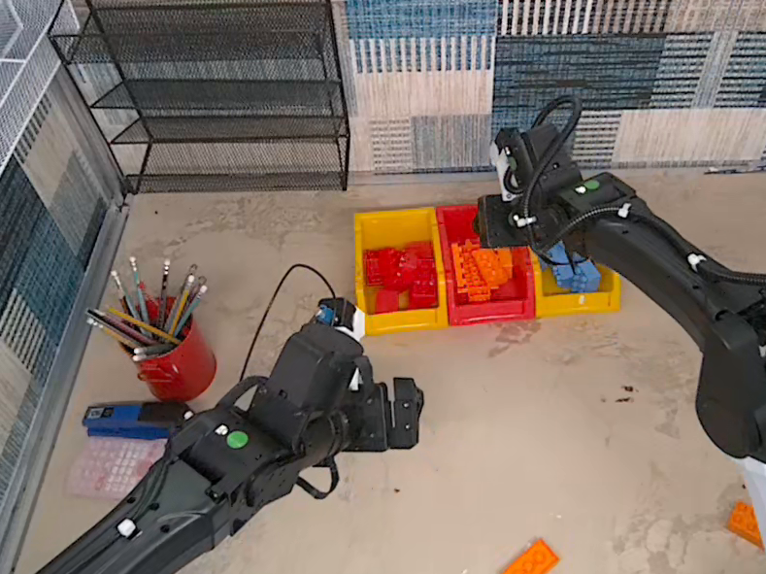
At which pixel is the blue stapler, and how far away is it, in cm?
(115, 421), 92.4 cm
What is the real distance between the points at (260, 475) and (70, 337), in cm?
70.6
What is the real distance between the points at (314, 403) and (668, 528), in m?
0.500
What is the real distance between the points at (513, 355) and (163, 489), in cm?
59.0
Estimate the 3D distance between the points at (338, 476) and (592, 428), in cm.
38.5
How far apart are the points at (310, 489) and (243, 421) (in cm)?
10.1
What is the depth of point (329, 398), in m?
0.609
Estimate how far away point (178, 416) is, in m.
0.904
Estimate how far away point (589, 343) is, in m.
1.032
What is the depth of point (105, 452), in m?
0.917
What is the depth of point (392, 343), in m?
1.036
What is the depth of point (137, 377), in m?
0.920
